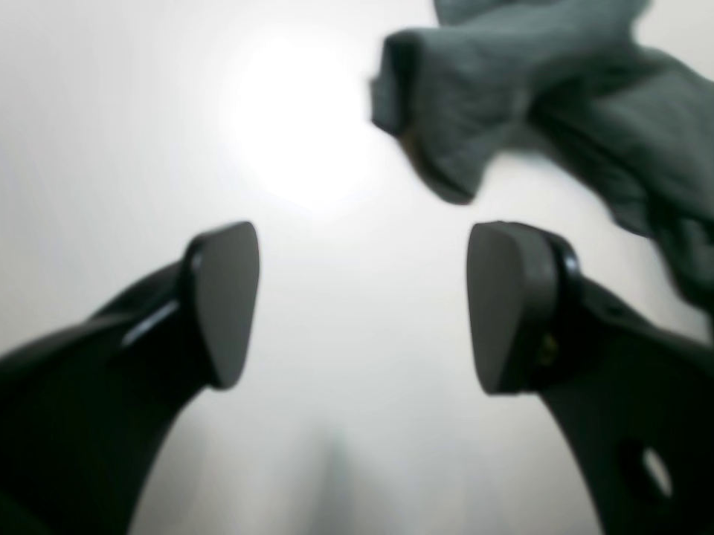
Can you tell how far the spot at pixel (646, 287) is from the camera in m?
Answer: 0.270 m
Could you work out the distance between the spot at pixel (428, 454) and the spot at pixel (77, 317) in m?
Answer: 0.189 m
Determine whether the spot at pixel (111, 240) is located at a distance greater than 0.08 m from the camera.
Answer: yes
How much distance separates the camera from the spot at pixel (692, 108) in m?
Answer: 0.279 m
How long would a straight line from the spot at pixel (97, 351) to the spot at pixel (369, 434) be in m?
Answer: 0.175 m
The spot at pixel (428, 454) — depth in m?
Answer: 0.219 m
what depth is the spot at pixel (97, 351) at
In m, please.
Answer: 0.064 m
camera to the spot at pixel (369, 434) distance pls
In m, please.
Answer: 0.214 m
